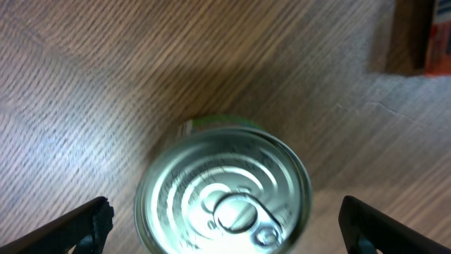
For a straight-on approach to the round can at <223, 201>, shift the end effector 0.0 cm left and 0.2 cm up.
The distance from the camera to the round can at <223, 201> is 9.6 cm.
